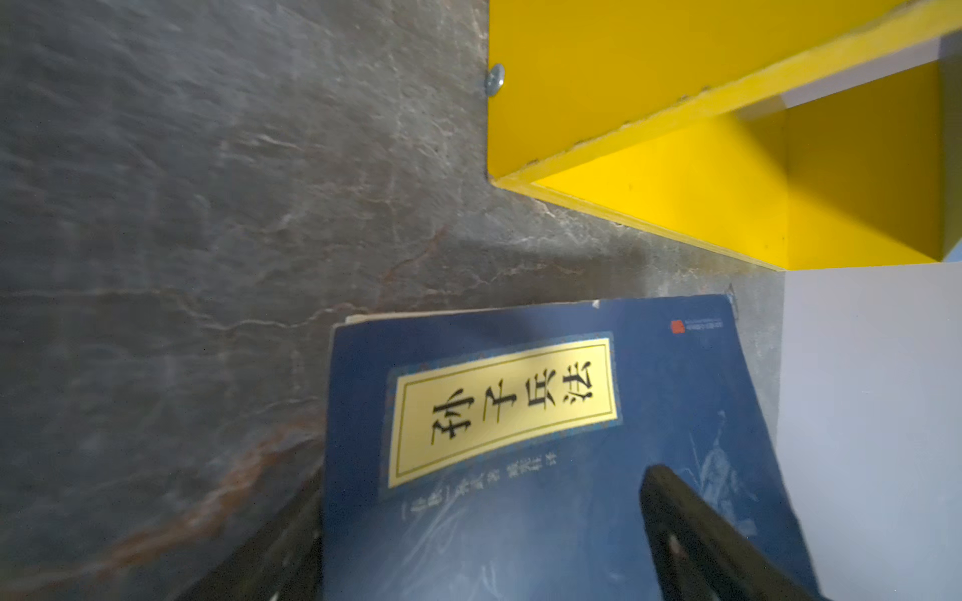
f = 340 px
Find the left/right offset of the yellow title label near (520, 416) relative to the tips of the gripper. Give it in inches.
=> 0.5 in right.
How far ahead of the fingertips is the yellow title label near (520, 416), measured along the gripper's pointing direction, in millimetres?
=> 19 mm.
